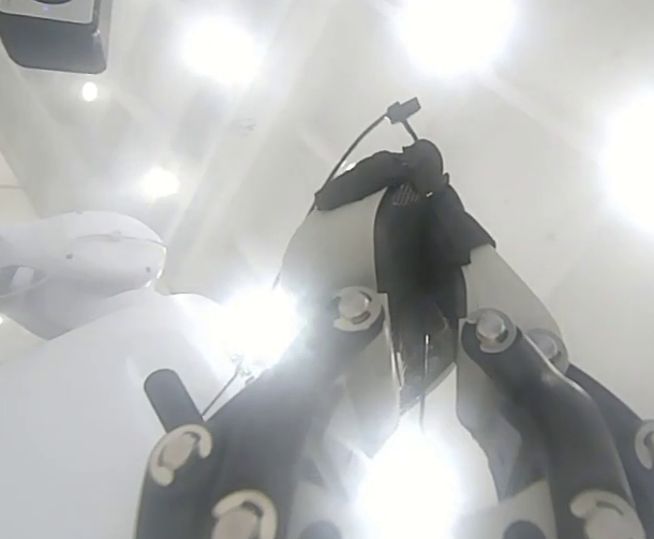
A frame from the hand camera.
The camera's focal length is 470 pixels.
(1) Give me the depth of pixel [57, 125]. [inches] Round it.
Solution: Looking through the camera, pixel [57, 125] is about 245 in away.
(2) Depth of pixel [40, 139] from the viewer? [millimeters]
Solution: In camera coordinates, pixel [40, 139] has a depth of 6370 mm.
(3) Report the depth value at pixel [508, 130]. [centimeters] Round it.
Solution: Measured from the camera, pixel [508, 130] is 382 cm away.
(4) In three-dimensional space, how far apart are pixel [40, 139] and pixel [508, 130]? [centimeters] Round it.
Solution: The direct distance between pixel [40, 139] and pixel [508, 130] works out to 547 cm.
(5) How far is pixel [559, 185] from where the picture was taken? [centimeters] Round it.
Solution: From the lens, pixel [559, 185] is about 373 cm away.
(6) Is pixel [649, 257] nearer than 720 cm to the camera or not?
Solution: Yes.
